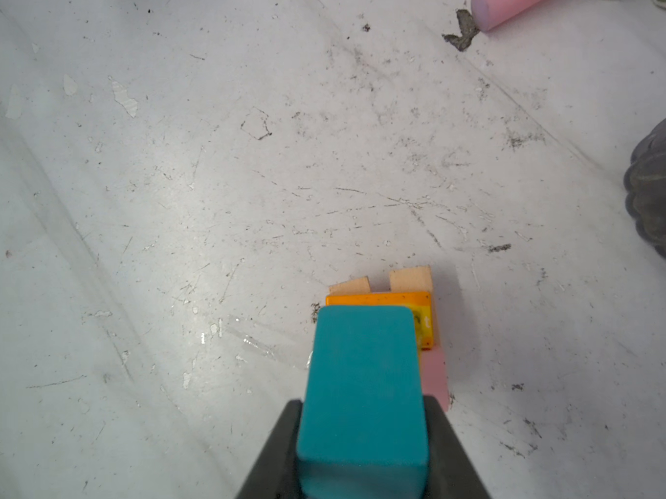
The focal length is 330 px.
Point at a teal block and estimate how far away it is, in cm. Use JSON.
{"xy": [364, 430], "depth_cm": 7.7}
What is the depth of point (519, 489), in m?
0.205
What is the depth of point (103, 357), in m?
0.230
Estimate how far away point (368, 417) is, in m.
0.079
